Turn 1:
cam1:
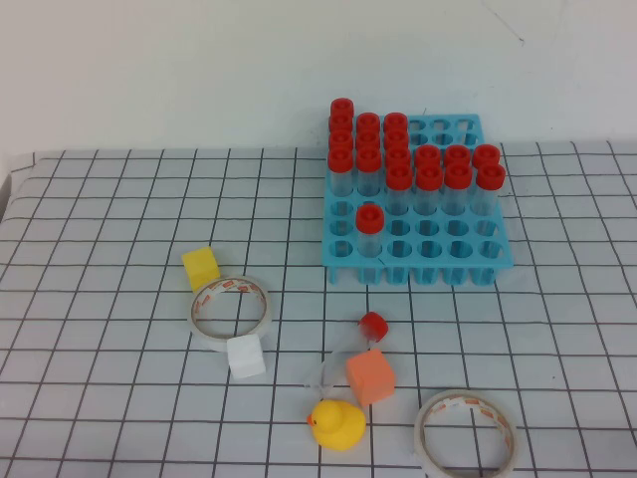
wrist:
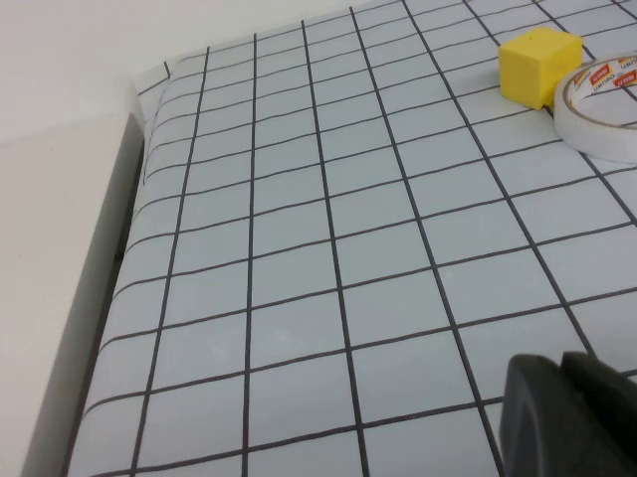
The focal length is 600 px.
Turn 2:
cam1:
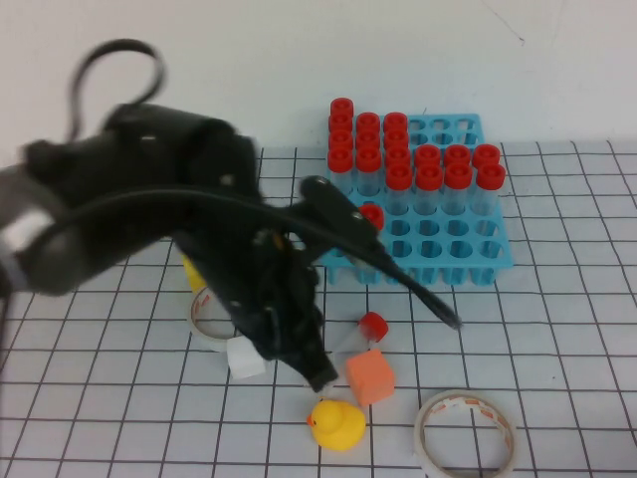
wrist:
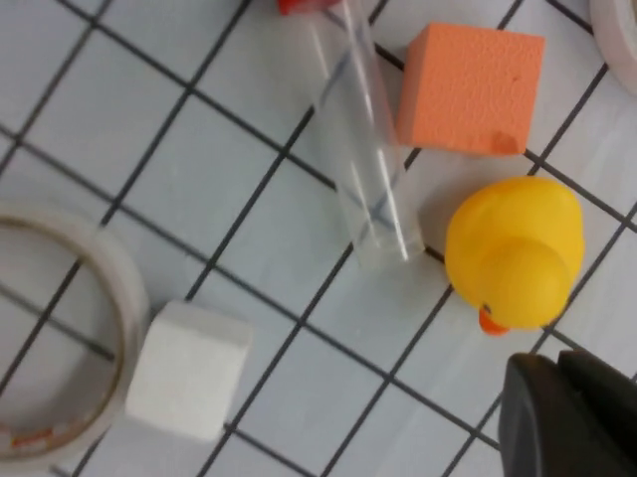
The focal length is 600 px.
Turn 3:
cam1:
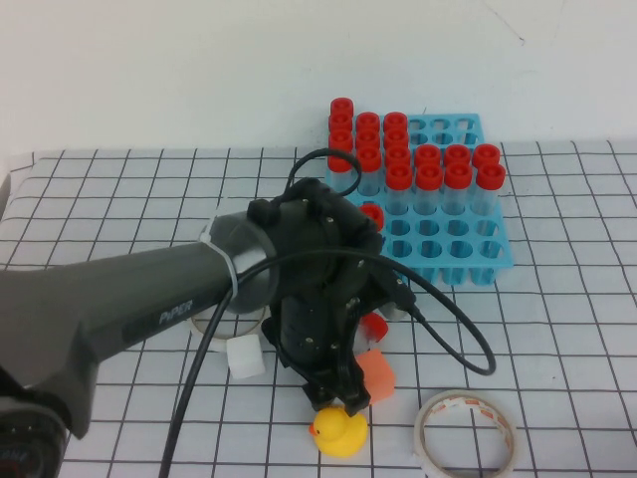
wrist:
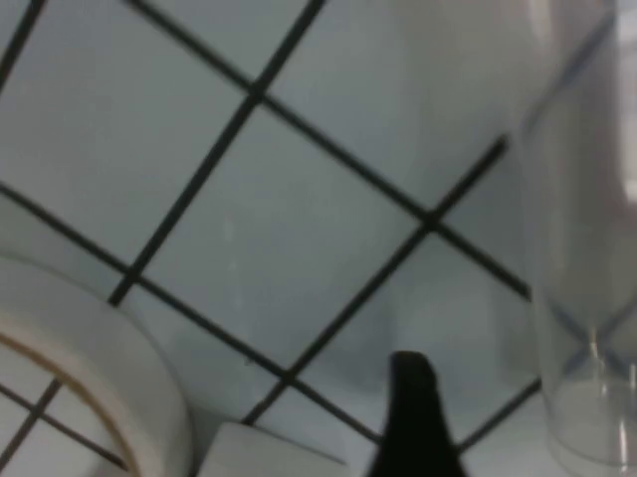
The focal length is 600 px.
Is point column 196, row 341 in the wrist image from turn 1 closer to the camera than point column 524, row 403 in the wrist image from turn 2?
no
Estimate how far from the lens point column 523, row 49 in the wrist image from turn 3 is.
0.106 m
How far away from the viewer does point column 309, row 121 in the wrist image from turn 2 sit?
0.220 m
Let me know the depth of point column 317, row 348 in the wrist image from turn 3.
0.131 m
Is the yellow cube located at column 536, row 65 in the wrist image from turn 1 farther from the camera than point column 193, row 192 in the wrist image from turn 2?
yes
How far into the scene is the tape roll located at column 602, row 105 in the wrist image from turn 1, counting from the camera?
0.370 m
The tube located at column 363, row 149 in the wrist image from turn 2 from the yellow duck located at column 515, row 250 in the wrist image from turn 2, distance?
0.068 m
